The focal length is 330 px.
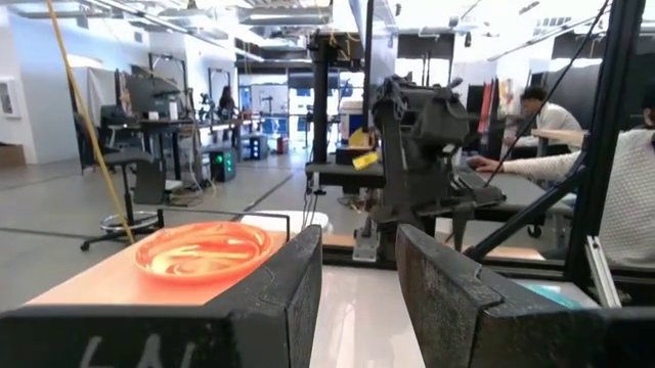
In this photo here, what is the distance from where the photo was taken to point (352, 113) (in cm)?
119.7

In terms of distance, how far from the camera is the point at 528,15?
4689mm

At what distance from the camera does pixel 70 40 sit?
15.601 ft

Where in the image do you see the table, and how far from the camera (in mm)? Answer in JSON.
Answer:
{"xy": [561, 136], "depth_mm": 2703}

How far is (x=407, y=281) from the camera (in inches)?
3.63

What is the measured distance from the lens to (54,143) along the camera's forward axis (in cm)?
520.4

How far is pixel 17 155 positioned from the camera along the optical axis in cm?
504.2

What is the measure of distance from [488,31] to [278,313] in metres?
5.87

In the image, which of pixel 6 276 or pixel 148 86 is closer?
pixel 6 276

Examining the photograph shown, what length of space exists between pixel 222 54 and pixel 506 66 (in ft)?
14.39

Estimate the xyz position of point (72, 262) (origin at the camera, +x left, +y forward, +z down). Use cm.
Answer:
(184.6, 234.3, 53.9)

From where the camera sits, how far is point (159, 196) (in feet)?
11.60

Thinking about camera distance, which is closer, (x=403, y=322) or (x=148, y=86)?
(x=403, y=322)

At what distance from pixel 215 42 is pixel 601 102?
17.724ft

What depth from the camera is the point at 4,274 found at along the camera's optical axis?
2.17 metres

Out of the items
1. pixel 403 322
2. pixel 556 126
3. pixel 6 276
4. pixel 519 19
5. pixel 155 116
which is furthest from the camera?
pixel 519 19

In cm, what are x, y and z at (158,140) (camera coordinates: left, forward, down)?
(196.6, 376.6, -53.2)

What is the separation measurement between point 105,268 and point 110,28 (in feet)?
19.71
